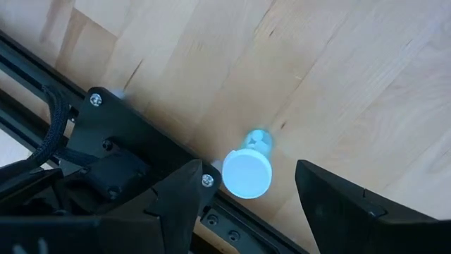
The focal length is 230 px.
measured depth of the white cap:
122 mm
